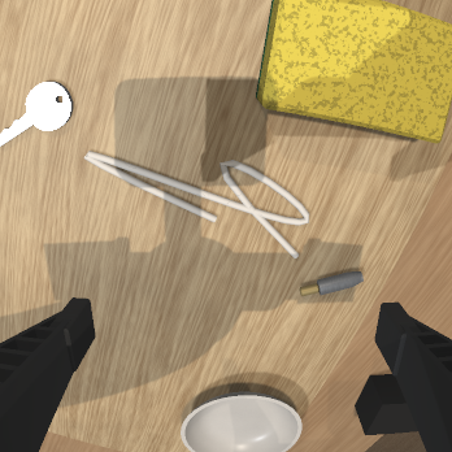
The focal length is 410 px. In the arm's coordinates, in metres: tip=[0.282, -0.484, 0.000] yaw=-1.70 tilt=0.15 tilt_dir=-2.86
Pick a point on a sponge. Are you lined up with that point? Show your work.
Sponge: pixel (359, 61)
Spot straight below the gripper: (225, 203)
Error right in the picture ~ 0.053 m
Error up in the picture ~ 0.073 m
Picture right, in the arm's axes = (cos(yaw), sin(yaw)) = (cos(-1.70), sin(-1.70)) = (-0.129, -0.992)
Picture up, in the arm's axes = (-sin(yaw), cos(yaw)) = (0.992, -0.129)
Move = error right * picture right + error up * picture up = 0.053 * (-0.129, -0.992) + 0.073 * (0.992, -0.129) = (0.066, -0.062) m
New position = tip + move = (0.282, -0.484) + (0.066, -0.062) = (0.348, -0.546) m
Length of the move = sqrt(0.066**2 + (-0.062)**2) = 0.091 m
Lined up (within 0.02 m)? 0.091 >= 0.02, so no
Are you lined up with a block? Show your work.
Block: pixel (383, 407)
Spot straight below the gripper: (225, 203)
Error right in the picture ~ 0.107 m
Error up in the picture ~ -0.137 m
Picture right, in the arm's axes = (cos(yaw), sin(yaw)) = (cos(-1.70), sin(-1.70)) = (-0.129, -0.992)
Picture up, in the arm's axes = (-sin(yaw), cos(yaw)) = (0.992, -0.129)
Move = error right * picture right + error up * picture up = 0.107 * (-0.129, -0.992) + (-0.137) * (0.992, -0.129) = (-0.150, -0.088) m
New position = tip + move = (0.282, -0.484) + (-0.150, -0.088) = (0.132, -0.572) m
Length of the move = sqrt((-0.150)**2 + (-0.088)**2) = 0.174 m
Lined up (within 0.02 m)? 0.174 >= 0.02, so no
